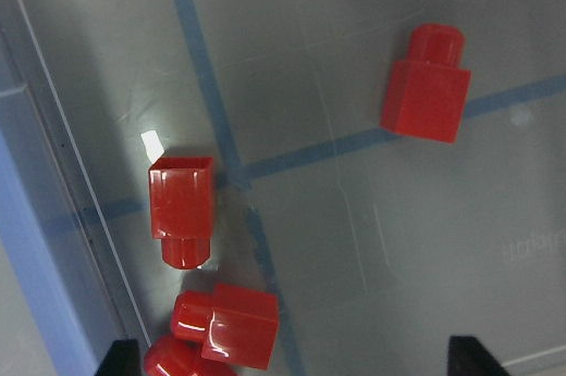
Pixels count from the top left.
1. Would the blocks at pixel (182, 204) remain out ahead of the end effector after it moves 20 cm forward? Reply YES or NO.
NO
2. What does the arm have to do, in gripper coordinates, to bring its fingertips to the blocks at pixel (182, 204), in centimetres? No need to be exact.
Shift 5 cm to the left, 3 cm up and 9 cm forward.
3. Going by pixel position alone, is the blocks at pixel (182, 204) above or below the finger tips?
The blocks at pixel (182, 204) appears above the finger tips in the picture.
